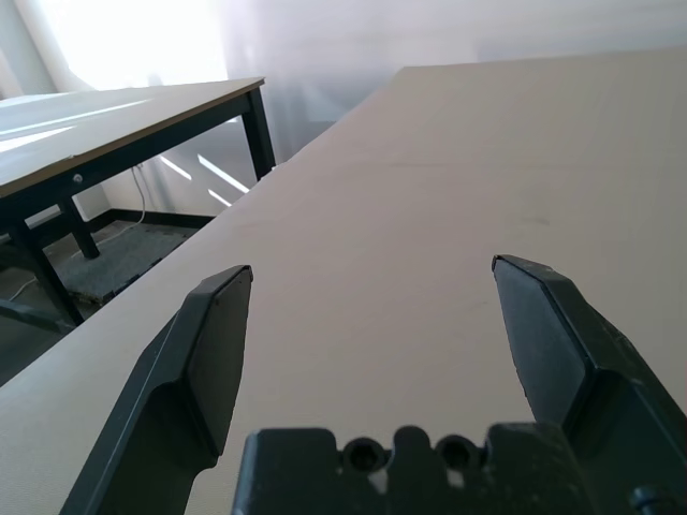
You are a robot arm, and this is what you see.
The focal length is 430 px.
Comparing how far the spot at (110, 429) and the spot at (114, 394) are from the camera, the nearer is the spot at (110, 429).
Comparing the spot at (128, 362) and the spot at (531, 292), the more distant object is the spot at (128, 362).
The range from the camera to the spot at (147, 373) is 7.8 cm.
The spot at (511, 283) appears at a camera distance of 10.7 cm.
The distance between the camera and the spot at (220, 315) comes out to 9.8 cm.
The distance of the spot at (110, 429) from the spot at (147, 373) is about 1.1 cm.
